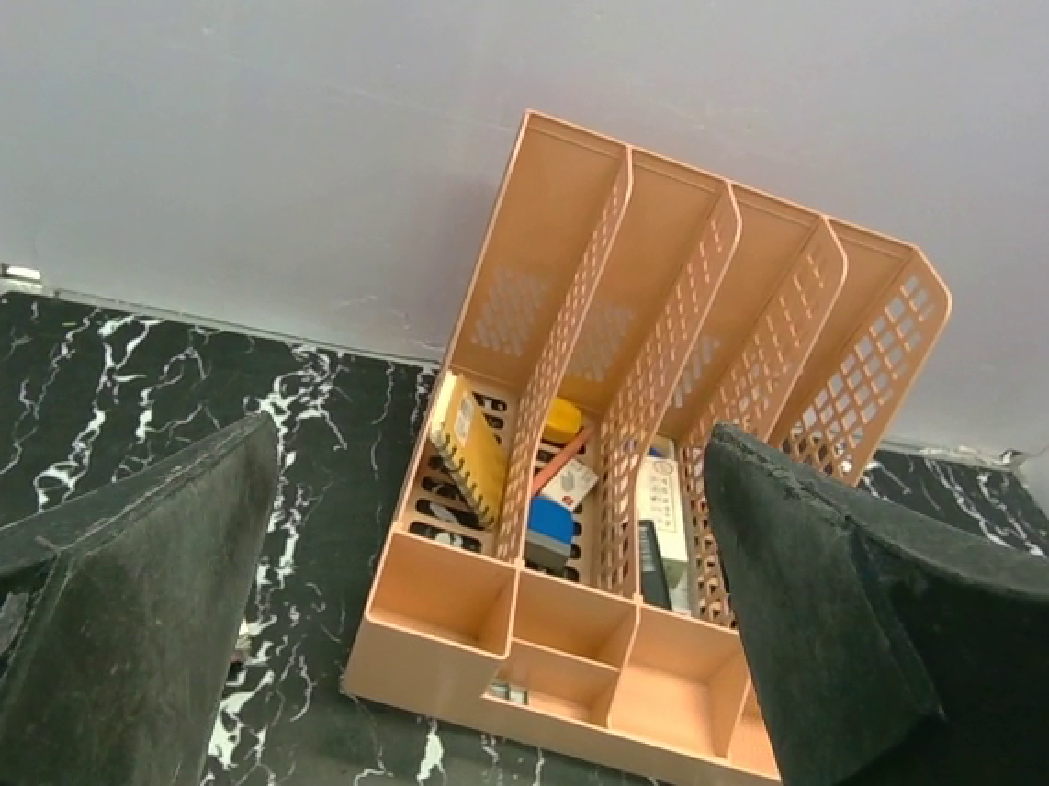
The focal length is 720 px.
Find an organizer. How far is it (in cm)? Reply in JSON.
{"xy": [653, 291], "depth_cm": 60.8}
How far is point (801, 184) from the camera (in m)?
0.65
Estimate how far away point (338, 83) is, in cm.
56.6
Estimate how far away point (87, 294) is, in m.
0.65
